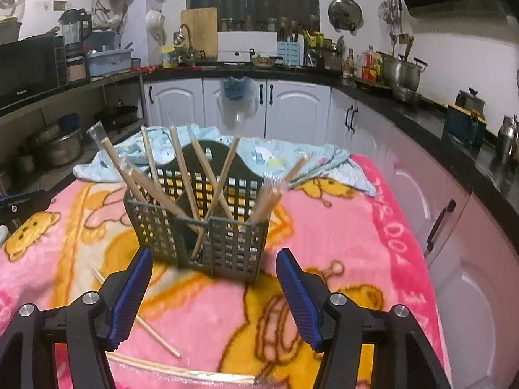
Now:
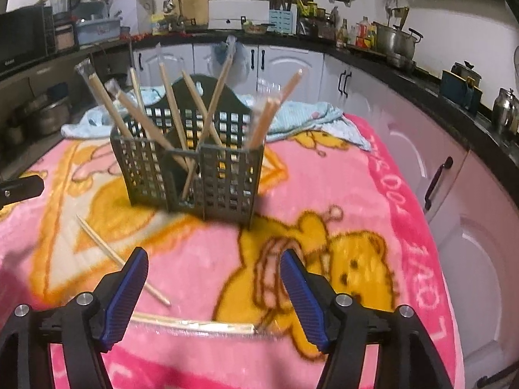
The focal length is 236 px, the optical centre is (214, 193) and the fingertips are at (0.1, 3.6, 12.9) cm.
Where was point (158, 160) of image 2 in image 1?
[169, 224]
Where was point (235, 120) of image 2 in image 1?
[243, 185]
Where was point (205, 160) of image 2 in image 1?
[214, 229]
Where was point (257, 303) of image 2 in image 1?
[258, 356]
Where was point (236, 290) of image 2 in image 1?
[240, 344]
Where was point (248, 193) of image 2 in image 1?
[254, 257]
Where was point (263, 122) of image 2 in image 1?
[269, 205]
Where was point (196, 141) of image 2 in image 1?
[205, 204]
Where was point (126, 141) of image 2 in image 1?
[138, 205]
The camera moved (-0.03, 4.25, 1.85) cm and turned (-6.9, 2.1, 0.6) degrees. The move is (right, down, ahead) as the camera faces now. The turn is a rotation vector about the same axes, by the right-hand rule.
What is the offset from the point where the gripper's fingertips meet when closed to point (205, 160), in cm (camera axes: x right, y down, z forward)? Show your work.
Same point in image 1: (214, 229)
Lens distortion: small
Corrected for the turn = (214, 229) rotated by (6.9, -2.1, -0.6) degrees = (206, 200)
Disparity in y = 200 − 160 = 40 px
Pixels from centre = 200 − 193 = 7 px
Depth = (focal length × move down − pixels from centre × move ahead) / disparity = (236 × 4.25 − 7 × 1.85) / 40 = (1003 − 12.95) / 40 = 990.05 / 40 = 24.8 cm
Right of the camera = (x − centre x) × depth / focal length = (205 − 214) × 24.8 / 236 = -0.9 cm
Down from the camera = (y − centre y) × depth / focal length = (160 − 193) × 24.8 / 236 = -3.5 cm
From the fingertips = (right, down, depth) − fingertips = (-0.9, -3.5, 24.8) − (0.1, 3.6, 12.9) = (-1.0, -7.1, 11.9) cm
Between the fingers? no
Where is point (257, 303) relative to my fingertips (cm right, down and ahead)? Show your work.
Same point in image 1: (258, 356)
Lens distortion: too large to triangulate
Estimated depth ≈ 20.9 cm
Right of the camera ≈ 4.2 cm
Down from the camera ≈ 10.7 cm
From the fingertips = (right, down, depth) − fingertips = (4.2, 10.7, 20.9) − (0.1, 3.6, 12.9) = (4.1, 7.1, 8.0) cm
Between the fingers? no
